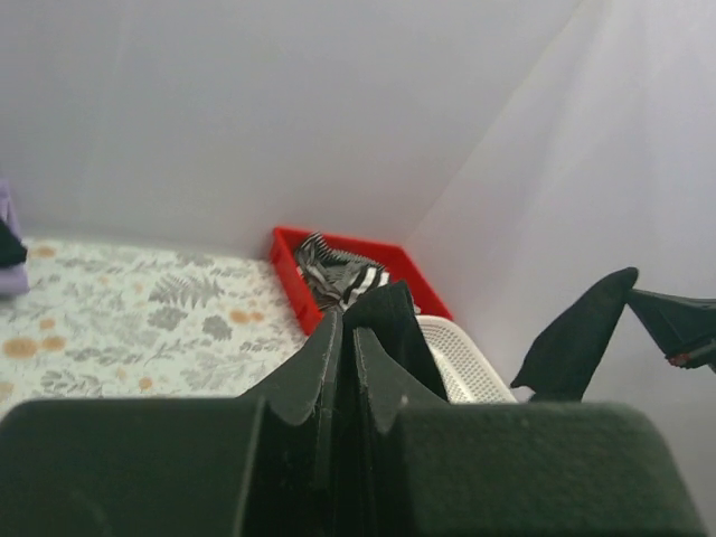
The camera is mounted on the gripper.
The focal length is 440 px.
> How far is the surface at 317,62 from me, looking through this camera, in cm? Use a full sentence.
The range from the camera to the surface at 317,62 is 81.1 cm.
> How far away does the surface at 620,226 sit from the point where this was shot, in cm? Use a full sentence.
The depth of the surface at 620,226 is 85.7 cm.
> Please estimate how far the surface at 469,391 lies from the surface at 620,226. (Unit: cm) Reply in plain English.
Straight-line distance, the surface at 469,391 to the surface at 620,226: 48.7 cm.
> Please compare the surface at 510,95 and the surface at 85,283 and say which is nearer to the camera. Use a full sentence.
The surface at 510,95 and the surface at 85,283 differ in depth, and the closer of them is the surface at 85,283.
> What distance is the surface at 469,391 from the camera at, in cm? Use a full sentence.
Looking through the camera, the surface at 469,391 is about 104.8 cm away.
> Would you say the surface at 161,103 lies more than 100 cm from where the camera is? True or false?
False
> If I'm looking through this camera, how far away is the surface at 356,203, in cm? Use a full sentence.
The surface at 356,203 has a depth from the camera of 110.8 cm.
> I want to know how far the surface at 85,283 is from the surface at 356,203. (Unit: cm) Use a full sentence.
In the real scene, the surface at 85,283 and the surface at 356,203 are separated by 62.4 cm, point to point.
